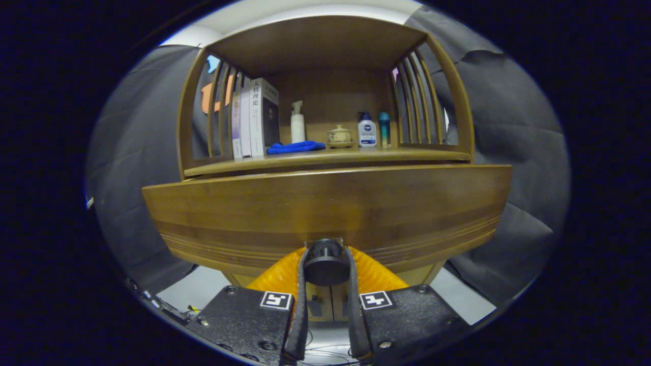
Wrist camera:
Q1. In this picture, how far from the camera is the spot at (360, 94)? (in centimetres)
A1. about 48.9 cm

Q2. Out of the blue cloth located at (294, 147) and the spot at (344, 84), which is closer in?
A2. the blue cloth located at (294, 147)

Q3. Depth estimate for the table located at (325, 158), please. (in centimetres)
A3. about 20.5 cm

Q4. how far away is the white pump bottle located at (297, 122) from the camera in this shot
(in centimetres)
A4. about 47.6 cm

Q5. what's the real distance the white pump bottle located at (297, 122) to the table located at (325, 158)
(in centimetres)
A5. about 34.5 cm

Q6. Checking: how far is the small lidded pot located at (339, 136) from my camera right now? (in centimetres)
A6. about 46.1 cm

